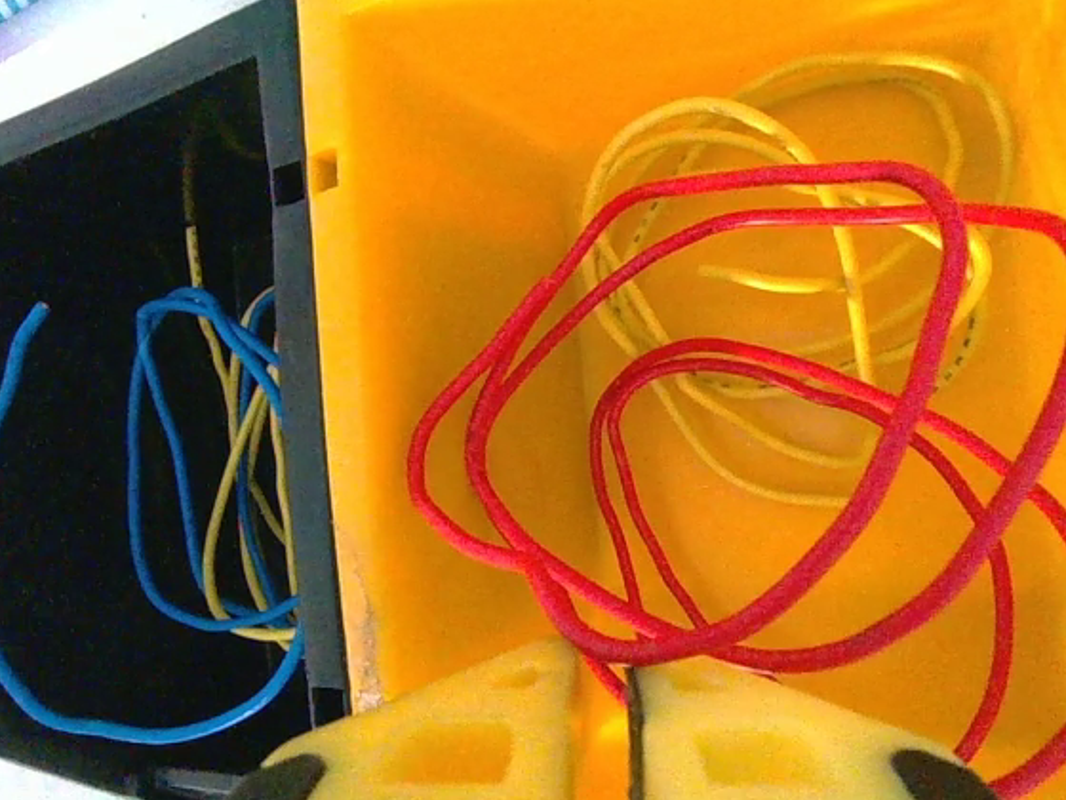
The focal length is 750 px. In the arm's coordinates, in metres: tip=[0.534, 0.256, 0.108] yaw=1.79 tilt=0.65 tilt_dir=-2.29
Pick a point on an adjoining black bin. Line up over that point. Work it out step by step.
Adjoining black bin: pixel (278, 126)
Spot straight below the gripper: (754, 569)
Gap right in the picture: about -0.062 m
Gap up in the picture: about 0.084 m
Picture right, in the arm's axes = (cos(yaw), sin(yaw)) = (cos(1.79), sin(1.79)) = (-0.217, 0.976)
Picture up, in the arm's axes = (-sin(yaw), cos(yaw)) = (-0.976, -0.217)
Move = gap right * picture right + gap up * picture up = -0.062 * (-0.217, 0.976) + 0.084 * (-0.976, -0.217) = (-0.069, -0.079) m
New position = tip + move = (0.534, 0.256) + (-0.069, -0.079) = (0.465, 0.177) m
Distance to move = sqrt((-0.069)^2 + (-0.079)^2) = 0.105 m
Lined up already (within 0.02 m)? 0.105 >= 0.02, so no
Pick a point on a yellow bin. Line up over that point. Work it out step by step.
Yellow bin: pixel (450, 164)
Spot straight below the gripper: (754, 569)
Gap right in the picture: about -0.043 m
Gap up in the picture: about 0.081 m
Picture right, in the arm's axes = (cos(yaw), sin(yaw)) = (cos(1.79), sin(1.79)) = (-0.217, 0.976)
Picture up, in the arm's axes = (-sin(yaw), cos(yaw)) = (-0.976, -0.217)
Move = gap right * picture right + gap up * picture up = -0.043 * (-0.217, 0.976) + 0.081 * (-0.976, -0.217) = (-0.070, -0.060) m
New position = tip + move = (0.534, 0.256) + (-0.070, -0.060) = (0.464, 0.196) m
Distance to move = sqrt((-0.070)^2 + (-0.060)^2) = 0.092 m
Lined up already (within 0.02 m)? 0.092 >= 0.02, so no
